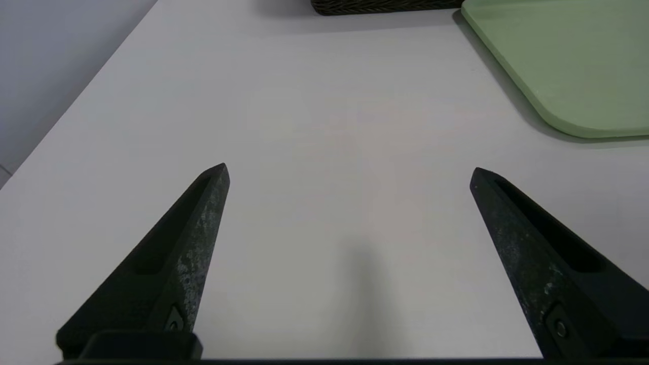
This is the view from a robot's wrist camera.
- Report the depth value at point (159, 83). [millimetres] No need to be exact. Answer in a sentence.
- Relative to the camera, point (159, 83) sits at a depth of 337 millimeters.
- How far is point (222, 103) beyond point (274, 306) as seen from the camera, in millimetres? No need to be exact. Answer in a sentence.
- Along the optical axis, point (222, 103) is offset behind point (274, 306) by 131 millimeters.
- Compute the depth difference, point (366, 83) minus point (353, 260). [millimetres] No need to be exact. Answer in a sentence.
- From the camera, point (366, 83) is more distant than point (353, 260) by 123 millimeters.
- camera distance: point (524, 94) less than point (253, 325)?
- no
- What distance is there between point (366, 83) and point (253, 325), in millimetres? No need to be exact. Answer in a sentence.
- Point (366, 83) and point (253, 325) sit about 236 millimeters from each other.
